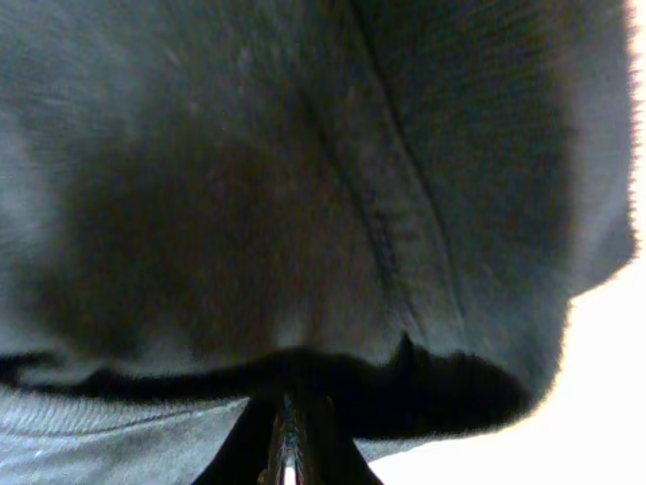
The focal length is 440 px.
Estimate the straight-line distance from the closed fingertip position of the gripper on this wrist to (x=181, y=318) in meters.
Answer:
0.04

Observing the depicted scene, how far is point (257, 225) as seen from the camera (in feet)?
0.34

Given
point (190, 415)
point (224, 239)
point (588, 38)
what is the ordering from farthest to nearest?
point (190, 415) > point (224, 239) > point (588, 38)

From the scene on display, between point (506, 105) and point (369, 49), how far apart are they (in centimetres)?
3.0

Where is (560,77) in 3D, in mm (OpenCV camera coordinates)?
(45, -31, 86)

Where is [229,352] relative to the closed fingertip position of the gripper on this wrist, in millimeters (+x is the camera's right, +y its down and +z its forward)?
(-18, -4, 23)

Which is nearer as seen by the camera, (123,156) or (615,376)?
(123,156)

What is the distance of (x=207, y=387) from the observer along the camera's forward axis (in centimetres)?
12.2

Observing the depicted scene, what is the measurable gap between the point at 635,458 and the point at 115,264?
19.9cm

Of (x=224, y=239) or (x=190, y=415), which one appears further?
(x=190, y=415)

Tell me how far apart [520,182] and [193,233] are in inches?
2.99

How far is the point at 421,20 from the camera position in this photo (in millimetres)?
81

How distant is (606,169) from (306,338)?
0.261 feet

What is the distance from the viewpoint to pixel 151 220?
3.89 inches

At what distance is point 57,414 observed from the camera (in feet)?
0.40

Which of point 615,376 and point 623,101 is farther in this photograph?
point 615,376

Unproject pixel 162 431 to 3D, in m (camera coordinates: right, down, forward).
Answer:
(-0.050, 0.058, 0.131)

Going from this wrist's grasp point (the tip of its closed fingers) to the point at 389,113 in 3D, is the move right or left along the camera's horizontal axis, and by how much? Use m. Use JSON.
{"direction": "right", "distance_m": 0.022}

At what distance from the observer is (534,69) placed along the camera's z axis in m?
0.09

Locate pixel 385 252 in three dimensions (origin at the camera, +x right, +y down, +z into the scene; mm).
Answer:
(15, 3, 112)

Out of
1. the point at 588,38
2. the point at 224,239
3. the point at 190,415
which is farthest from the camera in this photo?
the point at 190,415

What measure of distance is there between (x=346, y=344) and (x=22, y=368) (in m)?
0.09

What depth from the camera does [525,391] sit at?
0.480 ft

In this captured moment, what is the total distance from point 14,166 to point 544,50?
10.8 cm

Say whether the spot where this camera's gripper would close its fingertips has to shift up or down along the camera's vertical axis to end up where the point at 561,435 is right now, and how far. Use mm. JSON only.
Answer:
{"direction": "down", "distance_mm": 37}

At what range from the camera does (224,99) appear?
87mm

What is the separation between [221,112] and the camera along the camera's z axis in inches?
3.48
